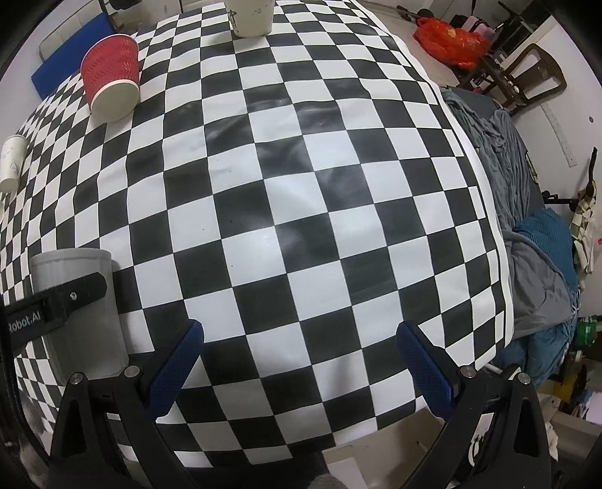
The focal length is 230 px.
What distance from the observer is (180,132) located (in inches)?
6.97

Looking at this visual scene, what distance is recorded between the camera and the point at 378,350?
0.177m

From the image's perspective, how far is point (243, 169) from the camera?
0.179 metres

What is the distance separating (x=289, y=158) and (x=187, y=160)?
90 mm

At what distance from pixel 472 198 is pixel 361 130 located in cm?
14.5

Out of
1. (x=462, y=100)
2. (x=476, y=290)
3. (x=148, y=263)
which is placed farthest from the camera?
(x=462, y=100)

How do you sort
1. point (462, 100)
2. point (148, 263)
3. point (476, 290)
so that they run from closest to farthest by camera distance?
point (148, 263) → point (476, 290) → point (462, 100)

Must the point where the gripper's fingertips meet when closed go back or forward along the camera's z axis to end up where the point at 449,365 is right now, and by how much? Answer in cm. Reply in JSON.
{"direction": "back", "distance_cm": 6.2}

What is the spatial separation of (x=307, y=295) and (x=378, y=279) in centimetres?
5.9

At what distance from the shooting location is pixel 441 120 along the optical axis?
0.682 feet

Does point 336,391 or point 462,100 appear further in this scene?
point 462,100

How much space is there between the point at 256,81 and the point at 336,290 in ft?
0.727

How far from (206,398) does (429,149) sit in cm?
32.3

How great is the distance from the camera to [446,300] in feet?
0.612

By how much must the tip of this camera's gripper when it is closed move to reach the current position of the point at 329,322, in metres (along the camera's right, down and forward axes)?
(0.022, 0.016, 0.046)

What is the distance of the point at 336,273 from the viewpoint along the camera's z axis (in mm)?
179

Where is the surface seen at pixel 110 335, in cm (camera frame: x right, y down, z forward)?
(-15.2, 6.4, 13.3)

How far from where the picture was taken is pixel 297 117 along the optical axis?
188mm

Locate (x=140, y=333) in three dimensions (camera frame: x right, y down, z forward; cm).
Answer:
(-13.8, 6.7, 15.9)

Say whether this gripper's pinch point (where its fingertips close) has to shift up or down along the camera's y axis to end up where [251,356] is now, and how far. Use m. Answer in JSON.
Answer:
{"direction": "down", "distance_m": 0.042}

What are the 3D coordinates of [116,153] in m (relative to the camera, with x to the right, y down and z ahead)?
(-0.191, -0.108, 0.169)

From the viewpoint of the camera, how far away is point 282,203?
0.180m

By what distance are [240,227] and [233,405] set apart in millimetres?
150

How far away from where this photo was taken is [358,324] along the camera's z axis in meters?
0.177

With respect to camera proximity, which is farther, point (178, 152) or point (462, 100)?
point (462, 100)

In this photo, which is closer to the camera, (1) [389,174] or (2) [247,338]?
(2) [247,338]

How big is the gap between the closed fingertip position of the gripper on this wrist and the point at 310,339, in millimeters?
53
